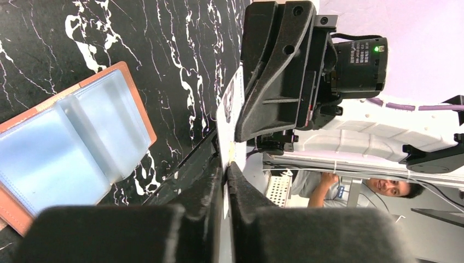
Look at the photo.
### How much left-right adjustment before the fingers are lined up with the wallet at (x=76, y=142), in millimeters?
128mm to the left.

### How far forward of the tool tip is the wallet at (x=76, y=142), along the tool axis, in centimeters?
Around 4.2cm to go.

